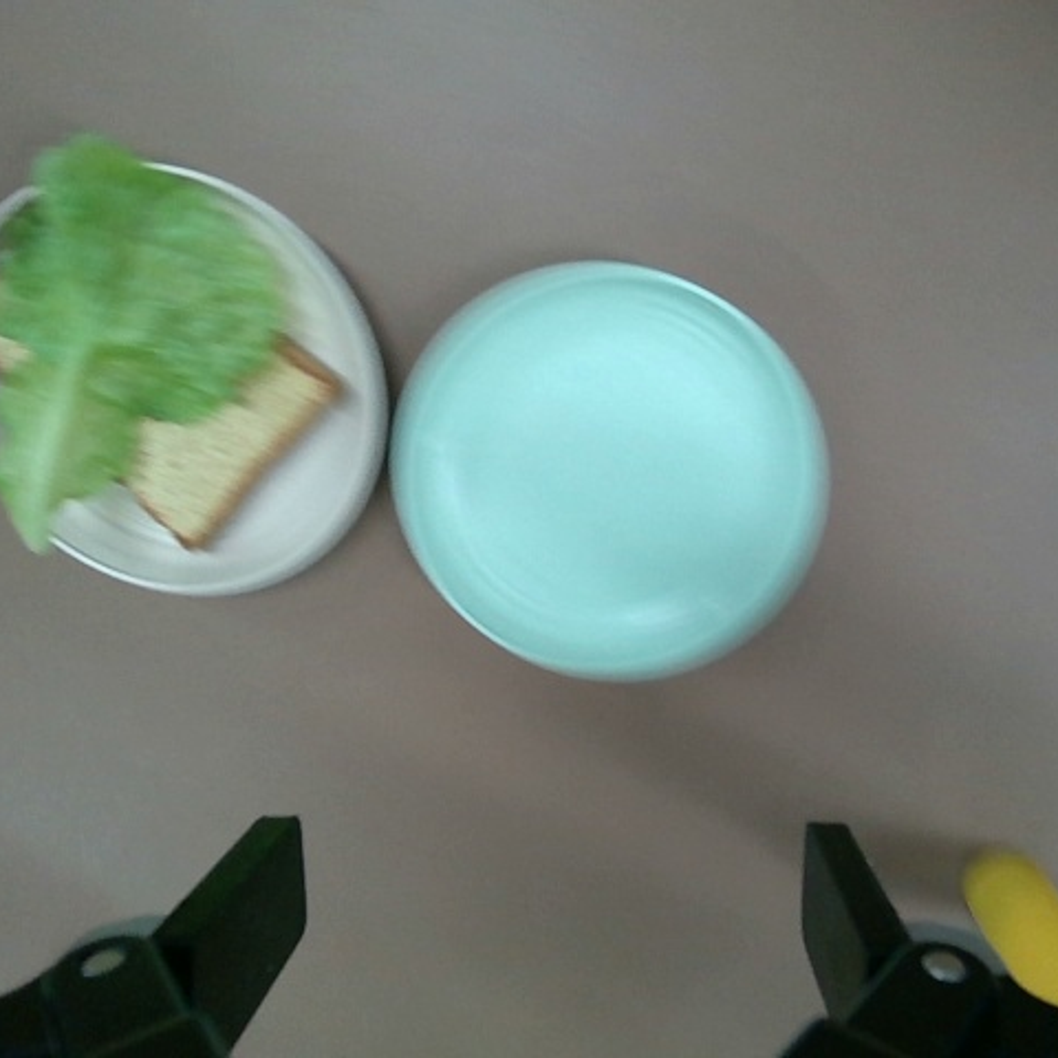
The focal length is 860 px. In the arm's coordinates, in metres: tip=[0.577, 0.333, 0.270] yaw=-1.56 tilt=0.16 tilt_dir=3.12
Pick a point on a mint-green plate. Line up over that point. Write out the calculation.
Mint-green plate: pixel (609, 463)
Where the gripper would land: (592, 503)
Offset right in the image ~ 0.008 m
Offset up in the image ~ 0.020 m
Image right, in the arm's axes = (cos(yaw), sin(yaw)) = (cos(-1.56), sin(-1.56)) = (0.011, -1.000)
Image up, in the arm's axes = (-sin(yaw), cos(yaw)) = (1.000, 0.011)
Move = offset right * image right + offset up * image up = 0.008 * (0.011, -1.000) + 0.020 * (1.000, 0.011) = (0.020, -0.008) m
Goal = tip + move = (0.577, 0.333) + (0.020, -0.008) = (0.597, 0.325) m
Distance to move = sqrt(0.020**2 + (-0.008)**2) = 0.022 m
Lined up already (within 0.02 m)? 0.022 >= 0.02, so no
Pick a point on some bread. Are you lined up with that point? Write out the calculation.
Bread: pixel (195, 472)
Where the gripper would land: (592, 503)
Offset right in the image ~ -0.189 m
Offset up in the image ~ 0.022 m
Image right, in the arm's axes = (cos(yaw), sin(yaw)) = (cos(-1.56), sin(-1.56)) = (0.011, -1.000)
Image up, in the arm's axes = (-sin(yaw), cos(yaw)) = (1.000, 0.011)
Move = offset right * image right + offset up * image up = -0.189 * (0.011, -1.000) + 0.022 * (1.000, 0.011) = (0.020, 0.189) m
Goal = tip + move = (0.577, 0.333) + (0.020, 0.189) = (0.597, 0.522) m
Distance to move = sqrt(0.020**2 + 0.189**2) = 0.190 m
Lined up (within 0.02 m)? 0.190 >= 0.02, so no
